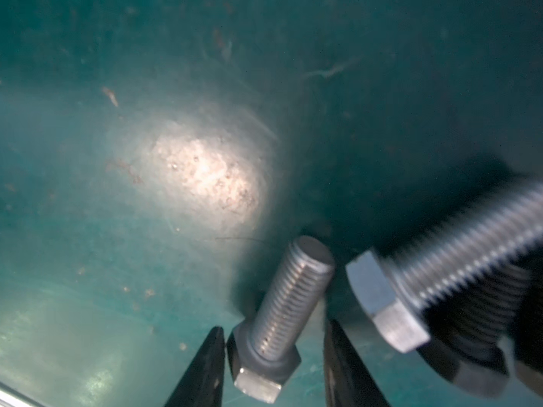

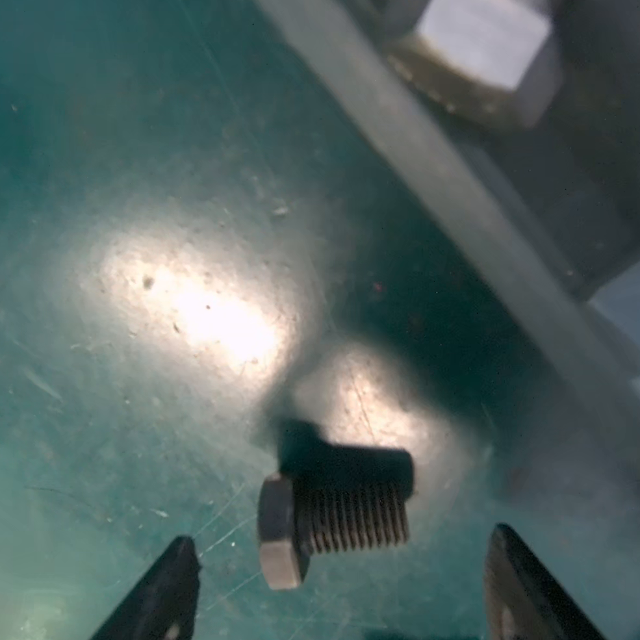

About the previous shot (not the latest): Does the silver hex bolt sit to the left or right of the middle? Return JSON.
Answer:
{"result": "right"}
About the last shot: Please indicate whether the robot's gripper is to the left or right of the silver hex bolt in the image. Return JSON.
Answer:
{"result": "left"}
